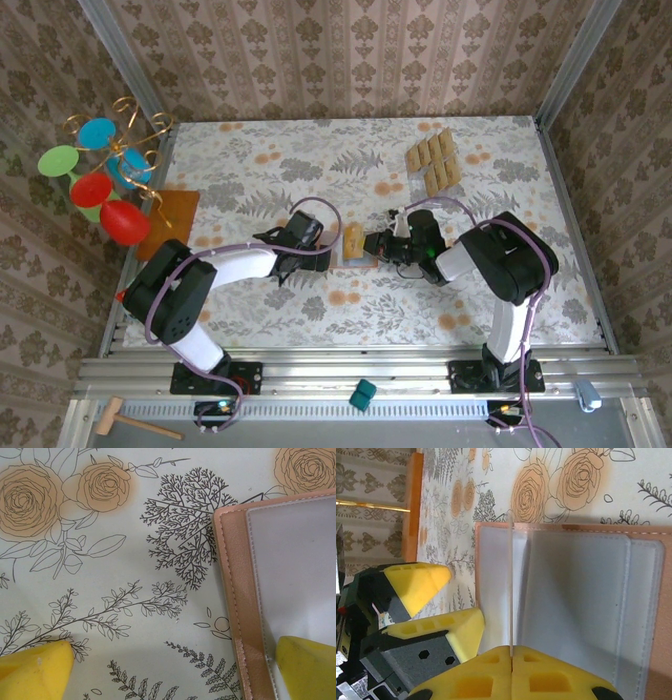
Along the viewing direction, how far away is pixel column 502, row 616 (inches)? Digits only. 6.5
Could you tell me how far apart pixel column 368, row 547 and pixel column 356, row 621 really are (inches)? Digits only. 19.6
Please compute the straight-line distance between pixel column 502, row 616 and pixel column 392, row 631. [inches] Digits only. 2.6
is pixel column 391, row 529 closer than 20 inches to the camera
(Y/N) N
quick check: pixel column 368, row 547 or pixel column 392, row 631 closer to cam? pixel column 392, row 631
